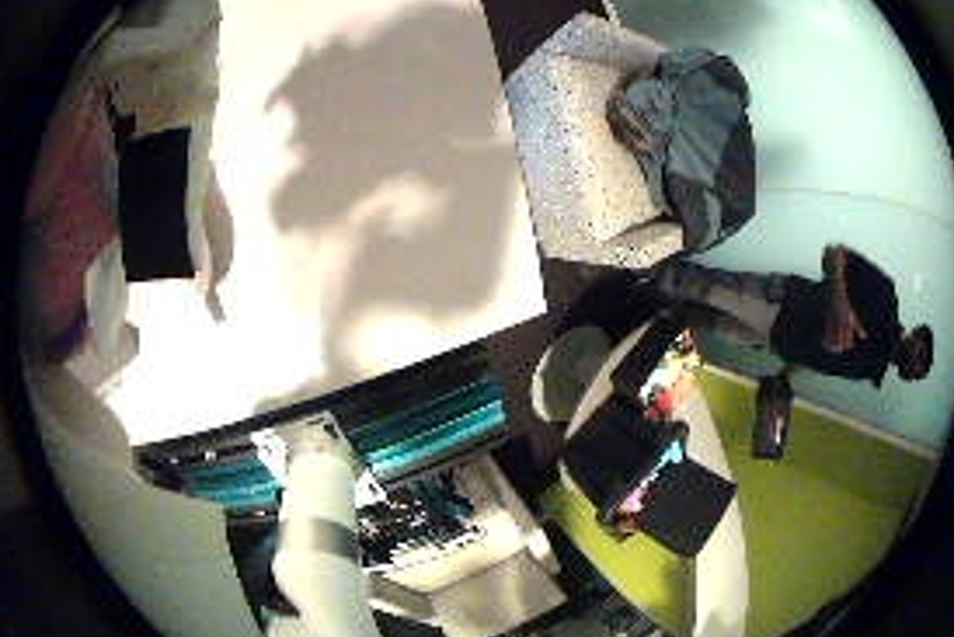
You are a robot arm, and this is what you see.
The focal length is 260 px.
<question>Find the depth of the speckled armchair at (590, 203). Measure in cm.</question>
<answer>~78.9 cm.</answer>
